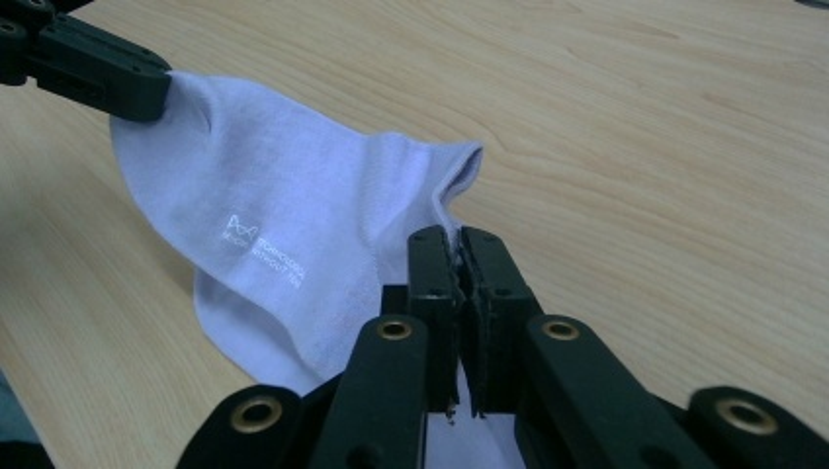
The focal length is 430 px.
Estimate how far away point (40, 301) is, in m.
0.215
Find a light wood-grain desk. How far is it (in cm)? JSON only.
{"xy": [634, 147], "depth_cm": 23.3}
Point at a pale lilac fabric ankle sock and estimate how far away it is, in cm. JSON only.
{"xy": [284, 235], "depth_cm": 16.4}
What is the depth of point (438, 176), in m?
0.129
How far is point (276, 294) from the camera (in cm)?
15.7
